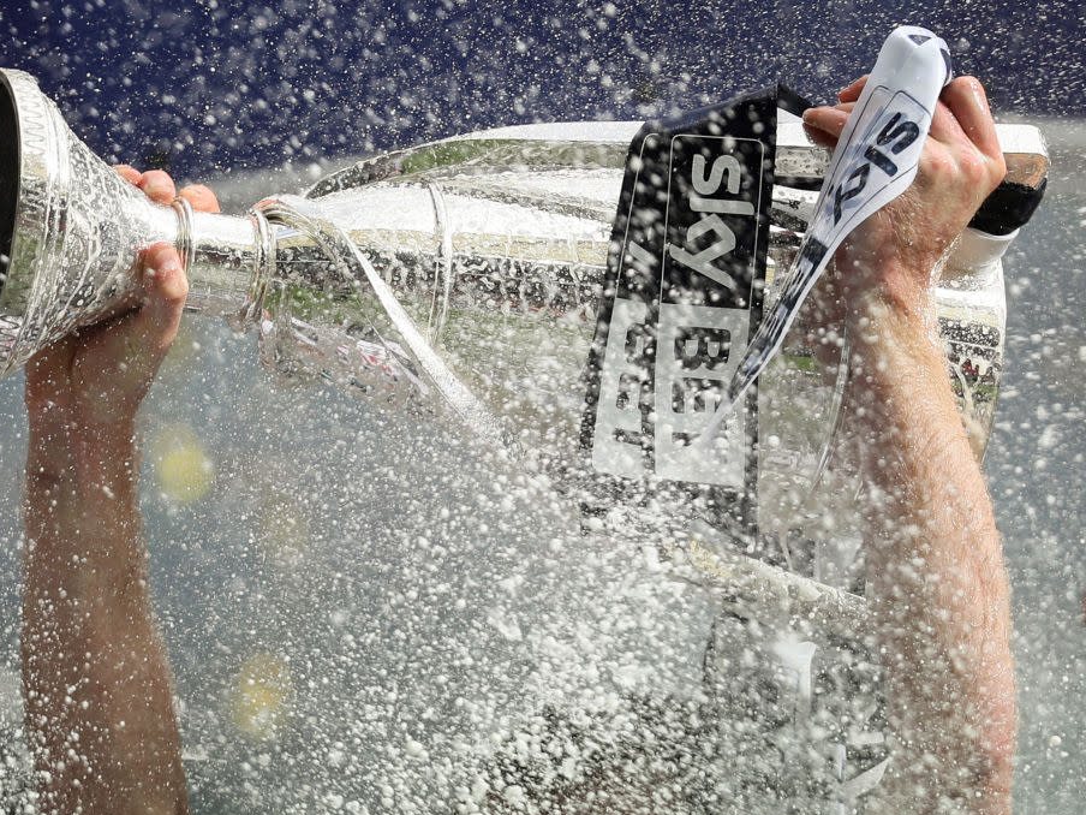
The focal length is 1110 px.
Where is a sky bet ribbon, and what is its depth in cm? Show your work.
Position in the image: (855, 182)
Edges: (704, 444), (936, 37)
Span in the image = √((936 - 704)² + (444 - 37)²) = 468 px
True span ≈ 24.3 cm
Depth = focal length · true span / span in the image = 1110 · 24.3 / 468 = 57.6 cm
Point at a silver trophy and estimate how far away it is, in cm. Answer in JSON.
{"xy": [398, 275], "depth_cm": 66.5}
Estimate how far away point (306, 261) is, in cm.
66.1
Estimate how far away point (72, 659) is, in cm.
86.8
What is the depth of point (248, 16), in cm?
87.0
